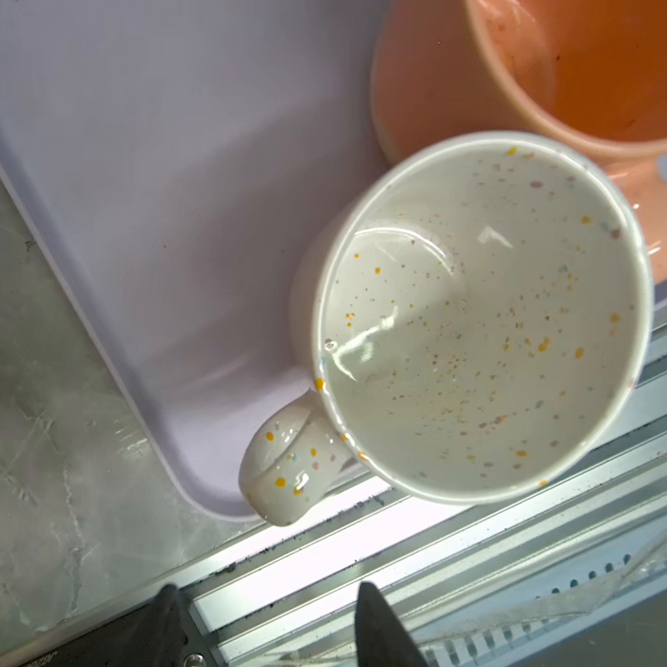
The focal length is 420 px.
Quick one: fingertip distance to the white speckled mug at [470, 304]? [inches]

~5.9 inches.

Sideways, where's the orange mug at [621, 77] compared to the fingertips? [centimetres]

Right 12.1 centimetres.

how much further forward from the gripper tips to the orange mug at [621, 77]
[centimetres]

~11.0 centimetres.

